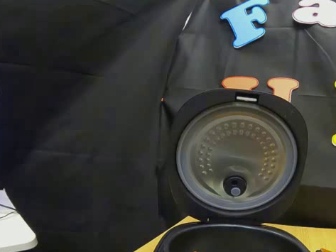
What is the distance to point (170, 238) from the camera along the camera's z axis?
0.28 meters

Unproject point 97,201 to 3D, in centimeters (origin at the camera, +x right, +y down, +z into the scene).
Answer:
(-30.6, 31.3, 84.0)

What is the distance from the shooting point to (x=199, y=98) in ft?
1.05

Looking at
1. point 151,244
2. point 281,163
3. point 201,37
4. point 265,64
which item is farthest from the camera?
point 201,37

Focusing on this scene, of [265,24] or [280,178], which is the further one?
[265,24]

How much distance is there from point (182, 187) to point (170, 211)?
25.58 inches

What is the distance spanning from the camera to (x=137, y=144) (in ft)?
3.12

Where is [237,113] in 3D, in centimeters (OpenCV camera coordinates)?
(10.0, -2.2, 31.7)

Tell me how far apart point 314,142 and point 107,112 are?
2.586 ft

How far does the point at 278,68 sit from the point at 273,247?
75.7 cm

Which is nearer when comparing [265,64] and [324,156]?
[324,156]

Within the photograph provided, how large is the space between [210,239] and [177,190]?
10.0cm

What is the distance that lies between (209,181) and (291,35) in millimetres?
808

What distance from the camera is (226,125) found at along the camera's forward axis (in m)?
0.33

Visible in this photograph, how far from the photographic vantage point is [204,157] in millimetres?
346

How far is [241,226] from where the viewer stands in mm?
301

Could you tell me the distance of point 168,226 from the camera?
0.90m

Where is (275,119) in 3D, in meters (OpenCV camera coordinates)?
(0.153, -0.013, 0.299)

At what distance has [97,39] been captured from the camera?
2.795ft

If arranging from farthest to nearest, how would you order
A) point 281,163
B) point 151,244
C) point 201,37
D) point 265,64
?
1. point 201,37
2. point 265,64
3. point 151,244
4. point 281,163

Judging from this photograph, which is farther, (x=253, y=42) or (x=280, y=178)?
(x=253, y=42)

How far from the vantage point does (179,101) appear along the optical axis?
959 millimetres

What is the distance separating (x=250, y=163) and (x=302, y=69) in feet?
2.04
